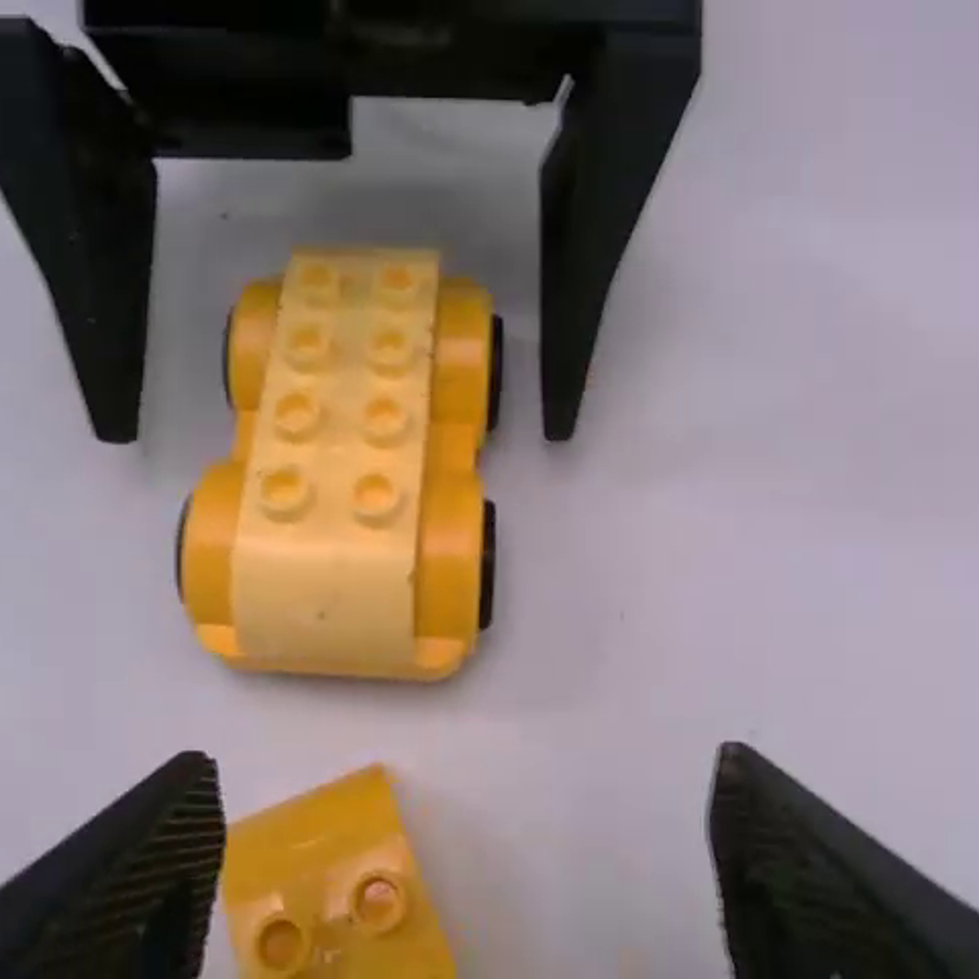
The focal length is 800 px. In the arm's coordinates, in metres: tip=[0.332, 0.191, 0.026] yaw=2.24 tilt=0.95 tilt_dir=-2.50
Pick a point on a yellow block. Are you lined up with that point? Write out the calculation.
Yellow block: at (327, 884)
Where the gripper would land if it went straight down: (451, 844)
Offset right in the image: about -0.020 m
Offset up in the image: about -0.007 m
Image right, in the arm's axes = (cos(yaw), sin(yaw)) = (cos(2.24), sin(2.24)) = (-0.620, 0.784)
Image up, in the arm's axes = (-sin(yaw), cos(yaw)) = (-0.784, -0.620)
Move = offset right * image right + offset up * image up = -0.020 * (-0.620, 0.784) + (-0.007) * (-0.784, -0.620) = (0.018, -0.011) m
New position = tip + move = (0.332, 0.191) + (0.018, -0.011) = (0.350, 0.180) m
Distance to move = sqrt(0.018^2 + (-0.011)^2) = 0.021 m
Lined up (within 0.02 m)? 0.021 >= 0.02, so no
